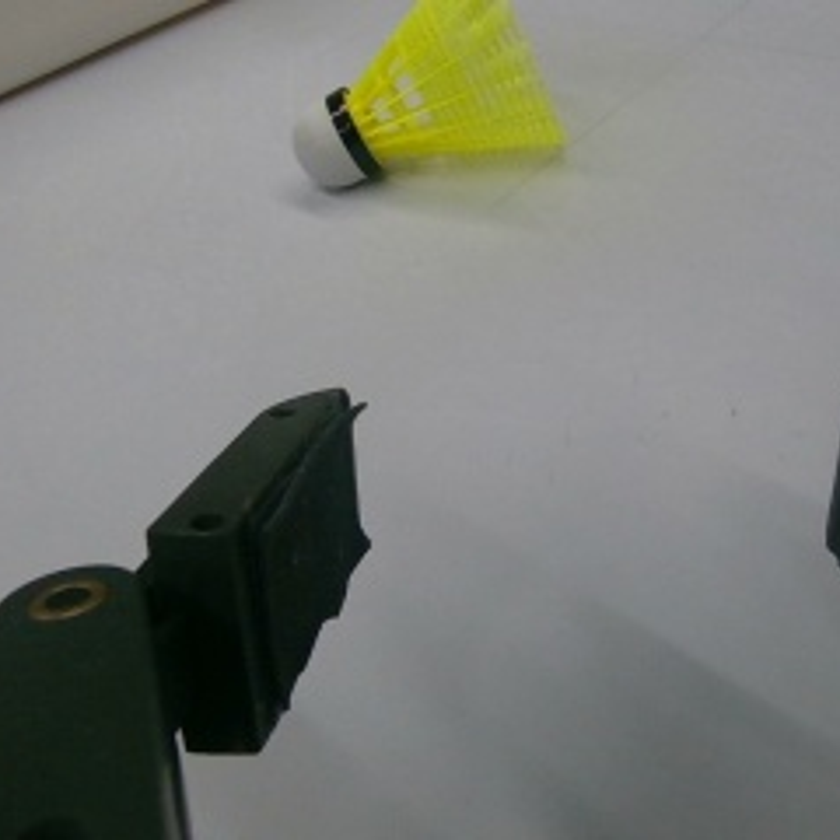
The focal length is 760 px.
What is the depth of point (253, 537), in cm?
6.9
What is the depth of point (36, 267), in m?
0.237
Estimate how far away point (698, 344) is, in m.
0.176
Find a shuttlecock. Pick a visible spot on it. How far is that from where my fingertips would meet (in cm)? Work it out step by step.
Where the fingertips would meet: pixel (594, 463), depth ~ 11.2 cm
Shuttlecock: pixel (428, 96), depth ~ 22.4 cm
Ahead = object depth - fingertip depth = 22.4 - 11.2 = 11.2 cm
Right of the fingertips ~ -4.0 cm
Down from the fingertips ~ -10.2 cm
Straight-line distance = sqrt(ahead**2 + right**2 + down**2) = sqrt(11.2**2 + (-4.0)**2 + (-10.2)**2) = 15.7 cm
